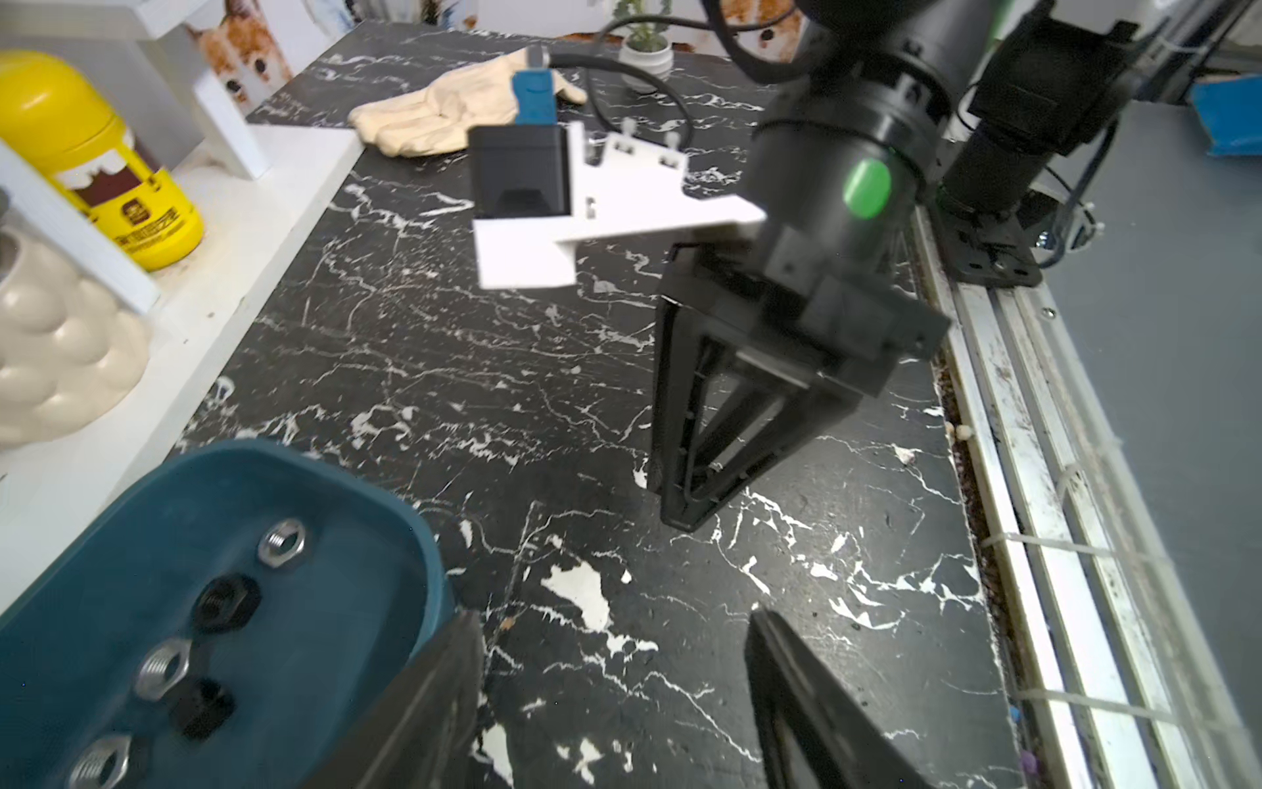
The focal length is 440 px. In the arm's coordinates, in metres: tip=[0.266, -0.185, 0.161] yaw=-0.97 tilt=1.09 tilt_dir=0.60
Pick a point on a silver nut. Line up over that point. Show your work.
Silver nut: at (282, 544)
Where the gripper would land: (616, 683)
Gap right in the picture ≈ -0.189 m
Gap up in the picture ≈ 0.063 m
Picture right, in the arm's axes = (cos(yaw), sin(yaw)) = (cos(-0.97), sin(-0.97)) = (0.565, -0.825)
Picture up, in the arm's axes = (-sin(yaw), cos(yaw)) = (0.825, 0.565)
Move = gap right * picture right + gap up * picture up = -0.189 * (0.565, -0.825) + 0.063 * (0.825, 0.565) = (-0.055, 0.192) m
Target = tip + move = (0.266, -0.185) + (-0.055, 0.192) = (0.211, 0.007) m
Length of the move = sqrt((-0.055)^2 + 0.192^2) = 0.200 m
Lined up to begin with (within 0.02 m)? 0.200 >= 0.02, so no
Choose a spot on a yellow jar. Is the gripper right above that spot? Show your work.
Yellow jar: at (120, 185)
Where the gripper would land: (616, 683)
Gap right in the picture ≈ -0.339 m
Gap up in the picture ≈ 0.265 m
Picture right, in the arm's axes = (cos(yaw), sin(yaw)) = (cos(-0.97), sin(-0.97)) = (0.565, -0.825)
Picture up, in the arm's axes = (-sin(yaw), cos(yaw)) = (0.825, 0.565)
Move = gap right * picture right + gap up * picture up = -0.339 * (0.565, -0.825) + 0.265 * (0.825, 0.565) = (0.027, 0.429) m
Target = tip + move = (0.266, -0.185) + (0.027, 0.429) = (0.293, 0.244) m
Length of the move = sqrt(0.027^2 + 0.429^2) = 0.430 m
Lined up (within 0.02 m)? 0.430 >= 0.02, so no
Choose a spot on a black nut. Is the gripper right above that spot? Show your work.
Black nut: at (230, 598)
Where the gripper would land: (616, 683)
Gap right in the picture ≈ -0.205 m
Gap up in the picture ≈ 0.036 m
Picture right, in the arm's axes = (cos(yaw), sin(yaw)) = (cos(-0.97), sin(-0.97)) = (0.565, -0.825)
Picture up, in the arm's axes = (-sin(yaw), cos(yaw)) = (0.825, 0.565)
Move = gap right * picture right + gap up * picture up = -0.205 * (0.565, -0.825) + 0.036 * (0.825, 0.565) = (-0.086, 0.189) m
Target = tip + move = (0.266, -0.185) + (-0.086, 0.189) = (0.180, 0.004) m
Length of the move = sqrt((-0.086)^2 + 0.189^2) = 0.208 m
Lined up (within 0.02 m)? 0.208 >= 0.02, so no
